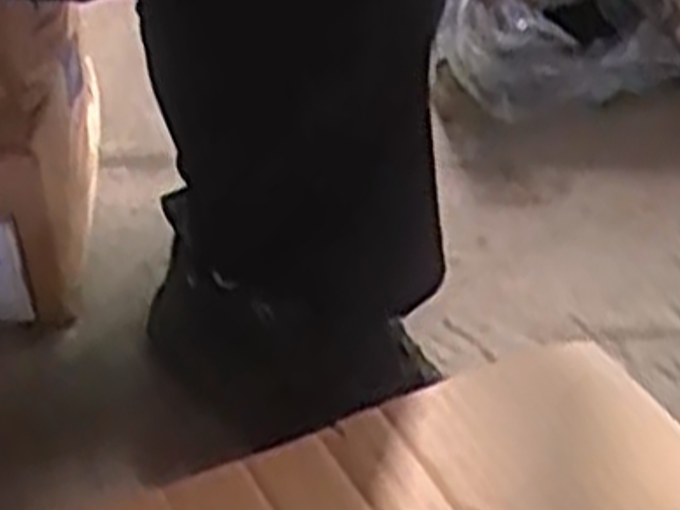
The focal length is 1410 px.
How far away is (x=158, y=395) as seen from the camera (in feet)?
2.919

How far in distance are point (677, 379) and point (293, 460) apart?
33.1 cm

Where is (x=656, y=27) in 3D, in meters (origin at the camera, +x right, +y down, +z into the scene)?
(0.252, -0.182, 1.132)

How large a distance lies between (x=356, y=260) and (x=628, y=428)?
152 mm

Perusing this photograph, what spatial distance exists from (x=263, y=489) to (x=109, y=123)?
1.743 feet

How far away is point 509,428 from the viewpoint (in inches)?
25.97

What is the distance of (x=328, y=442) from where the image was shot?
66.2cm

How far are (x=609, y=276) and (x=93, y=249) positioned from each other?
354 mm

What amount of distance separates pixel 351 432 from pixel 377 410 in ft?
0.063

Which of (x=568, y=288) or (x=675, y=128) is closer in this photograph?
(x=568, y=288)

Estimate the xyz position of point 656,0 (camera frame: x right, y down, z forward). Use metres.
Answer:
(0.256, -0.207, 1.153)

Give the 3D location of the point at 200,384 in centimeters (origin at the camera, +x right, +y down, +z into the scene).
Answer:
(-8.5, 7.9, 86.1)

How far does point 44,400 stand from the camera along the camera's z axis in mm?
928

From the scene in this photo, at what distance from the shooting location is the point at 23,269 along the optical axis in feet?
2.893

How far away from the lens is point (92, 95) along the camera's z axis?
3.512 feet

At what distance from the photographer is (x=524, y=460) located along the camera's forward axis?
650 millimetres

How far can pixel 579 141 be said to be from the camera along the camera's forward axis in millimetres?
1064

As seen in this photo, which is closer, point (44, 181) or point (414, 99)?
point (414, 99)

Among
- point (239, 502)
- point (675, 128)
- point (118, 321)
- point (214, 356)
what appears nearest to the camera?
point (239, 502)

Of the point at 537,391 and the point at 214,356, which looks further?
the point at 214,356

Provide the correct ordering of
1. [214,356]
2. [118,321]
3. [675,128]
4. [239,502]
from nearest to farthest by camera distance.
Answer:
1. [239,502]
2. [214,356]
3. [118,321]
4. [675,128]

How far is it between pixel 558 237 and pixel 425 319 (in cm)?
13.7

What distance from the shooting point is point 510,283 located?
0.950 metres
